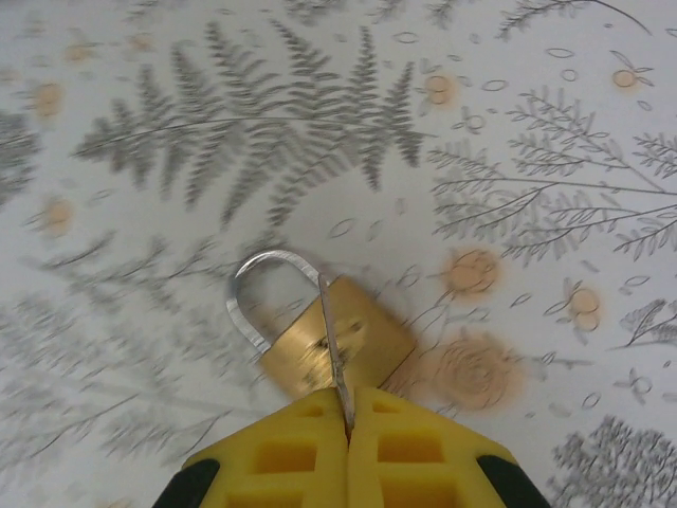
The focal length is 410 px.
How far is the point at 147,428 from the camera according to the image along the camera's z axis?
0.167m

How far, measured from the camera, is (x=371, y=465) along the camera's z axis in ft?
0.202

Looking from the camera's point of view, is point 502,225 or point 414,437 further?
point 502,225

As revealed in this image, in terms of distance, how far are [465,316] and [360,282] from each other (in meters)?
0.044

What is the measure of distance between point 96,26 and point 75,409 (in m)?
0.178

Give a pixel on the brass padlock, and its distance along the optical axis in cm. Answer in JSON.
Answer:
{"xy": [376, 333], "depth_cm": 15.1}

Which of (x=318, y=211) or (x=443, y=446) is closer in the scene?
(x=443, y=446)

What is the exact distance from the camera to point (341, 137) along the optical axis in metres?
0.181

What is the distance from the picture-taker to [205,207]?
18.0 cm

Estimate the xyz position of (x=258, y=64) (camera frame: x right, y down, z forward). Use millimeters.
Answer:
(-38, -88, 190)

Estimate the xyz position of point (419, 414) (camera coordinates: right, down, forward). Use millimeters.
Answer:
(15, 30, 77)

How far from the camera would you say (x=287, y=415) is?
0.077 metres

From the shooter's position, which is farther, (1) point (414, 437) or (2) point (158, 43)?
(2) point (158, 43)

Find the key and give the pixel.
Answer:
(330, 337)

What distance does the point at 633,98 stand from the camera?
17.3 cm

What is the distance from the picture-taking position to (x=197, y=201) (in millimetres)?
181

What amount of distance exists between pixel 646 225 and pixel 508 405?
9.2 cm

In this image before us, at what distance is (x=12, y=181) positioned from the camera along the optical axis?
190mm

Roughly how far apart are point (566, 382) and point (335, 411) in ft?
0.391
